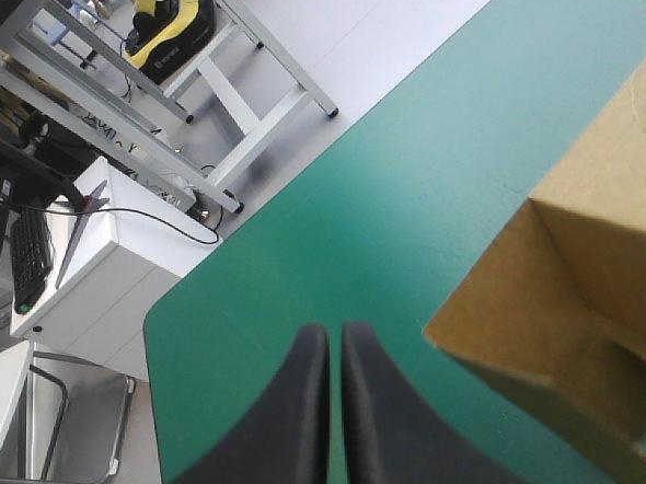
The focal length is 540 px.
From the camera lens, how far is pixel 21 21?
1.595m

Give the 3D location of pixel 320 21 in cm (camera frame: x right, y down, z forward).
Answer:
(-1.4, -110.1, 266.6)

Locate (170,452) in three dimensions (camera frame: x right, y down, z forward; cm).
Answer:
(-17.2, 23.7, 62.7)

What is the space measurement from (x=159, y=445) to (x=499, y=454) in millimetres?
401

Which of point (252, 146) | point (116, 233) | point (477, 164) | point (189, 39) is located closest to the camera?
point (477, 164)

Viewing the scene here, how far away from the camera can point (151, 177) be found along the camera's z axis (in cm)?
237.0

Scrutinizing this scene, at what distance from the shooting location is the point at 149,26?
3600 mm

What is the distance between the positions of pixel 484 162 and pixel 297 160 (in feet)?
5.711

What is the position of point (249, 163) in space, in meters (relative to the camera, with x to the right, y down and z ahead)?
(-0.319, -0.340, 2.332)

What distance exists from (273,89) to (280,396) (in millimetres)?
2737

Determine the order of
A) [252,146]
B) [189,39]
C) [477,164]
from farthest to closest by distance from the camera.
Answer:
[189,39], [252,146], [477,164]

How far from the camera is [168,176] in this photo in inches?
98.61

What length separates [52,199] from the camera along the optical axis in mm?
1668

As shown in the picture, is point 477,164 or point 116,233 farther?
point 116,233

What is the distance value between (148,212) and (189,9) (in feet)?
7.016

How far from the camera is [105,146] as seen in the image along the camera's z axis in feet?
7.129

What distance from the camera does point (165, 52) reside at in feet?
11.560

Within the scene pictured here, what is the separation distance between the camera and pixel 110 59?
2916 mm

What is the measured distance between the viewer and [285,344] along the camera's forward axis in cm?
60.2

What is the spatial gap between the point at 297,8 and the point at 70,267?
1937 mm

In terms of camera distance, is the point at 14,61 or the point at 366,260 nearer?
the point at 366,260

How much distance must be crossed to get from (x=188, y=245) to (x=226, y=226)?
389 mm

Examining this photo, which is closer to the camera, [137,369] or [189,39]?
[137,369]
